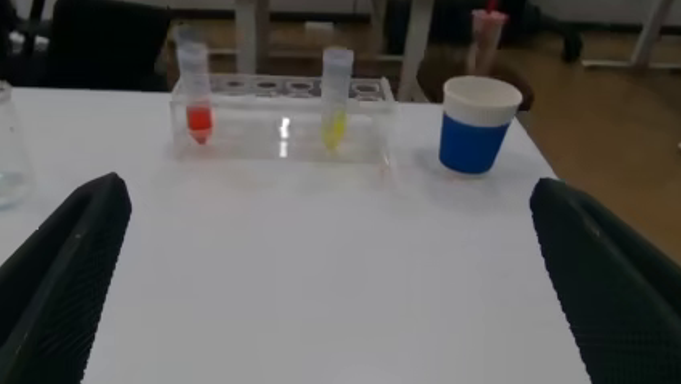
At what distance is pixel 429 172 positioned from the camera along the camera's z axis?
1.933 feet

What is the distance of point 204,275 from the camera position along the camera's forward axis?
0.430 m

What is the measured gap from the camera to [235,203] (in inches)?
20.23

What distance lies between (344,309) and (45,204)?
1.023 feet

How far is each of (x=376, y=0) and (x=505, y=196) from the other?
2368 millimetres

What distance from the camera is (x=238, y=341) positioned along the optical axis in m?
0.376

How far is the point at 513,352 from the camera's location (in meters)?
0.394

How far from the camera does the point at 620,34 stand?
354.8 centimetres

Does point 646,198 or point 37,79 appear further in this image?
point 646,198

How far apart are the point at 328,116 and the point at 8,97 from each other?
313mm

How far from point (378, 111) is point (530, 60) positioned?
8.798ft

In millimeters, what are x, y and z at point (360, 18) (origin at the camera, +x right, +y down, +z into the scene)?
(121, -1125, 3472)

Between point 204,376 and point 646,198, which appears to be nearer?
point 204,376

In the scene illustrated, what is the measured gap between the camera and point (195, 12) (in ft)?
11.026

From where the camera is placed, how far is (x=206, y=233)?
0.473 meters

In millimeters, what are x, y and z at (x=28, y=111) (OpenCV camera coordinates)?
(-404, -104, 642)

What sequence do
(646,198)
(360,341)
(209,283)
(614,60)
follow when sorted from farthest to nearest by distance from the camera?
(614,60), (646,198), (209,283), (360,341)

